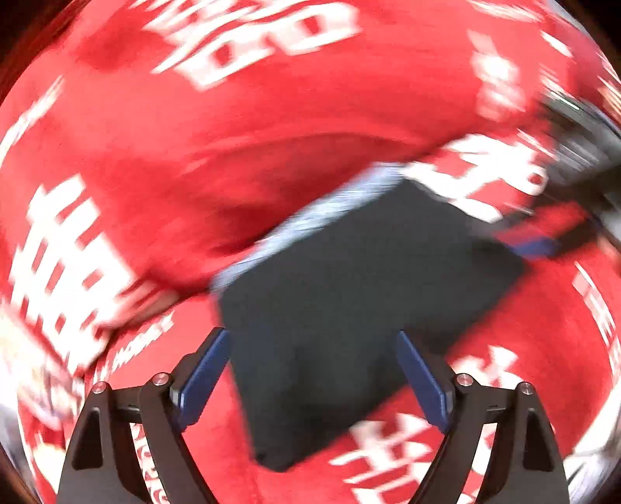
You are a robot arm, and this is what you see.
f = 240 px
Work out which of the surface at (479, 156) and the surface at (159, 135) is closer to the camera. surface at (159, 135)
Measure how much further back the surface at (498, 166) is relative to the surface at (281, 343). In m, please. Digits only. 0.085
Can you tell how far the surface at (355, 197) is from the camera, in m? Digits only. 0.257
